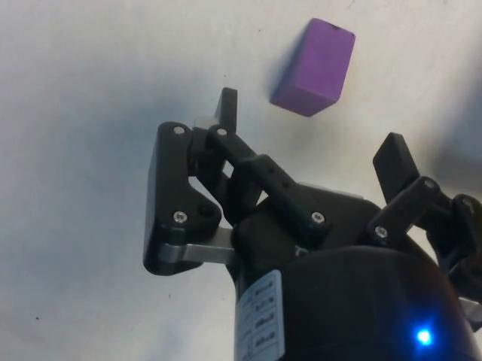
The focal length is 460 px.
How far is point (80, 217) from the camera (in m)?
0.358
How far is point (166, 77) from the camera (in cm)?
28.6
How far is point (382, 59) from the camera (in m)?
0.279
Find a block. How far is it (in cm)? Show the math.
Position in the image: (310, 86)
Edge pixels: (298, 112), (340, 28)
Apparent span = sqrt((340 - 298)^2 + (112 - 28)^2) = 94 px
Real span ≈ 5.6 cm
Depth = focal length * real span / apparent span = 460 * 5.6 / 94 = 27.4 cm
